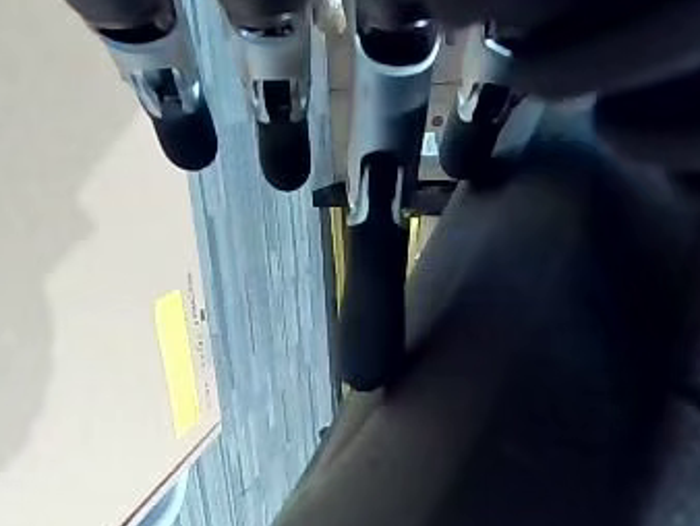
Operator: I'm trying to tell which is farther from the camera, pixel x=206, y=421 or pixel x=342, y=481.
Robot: Pixel x=206, y=421.
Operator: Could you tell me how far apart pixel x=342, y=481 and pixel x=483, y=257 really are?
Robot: Approximately 5.0 cm.
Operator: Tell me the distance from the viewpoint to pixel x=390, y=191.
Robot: Approximately 11.9 cm.
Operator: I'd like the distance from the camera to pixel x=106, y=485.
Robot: Approximately 37.9 cm.
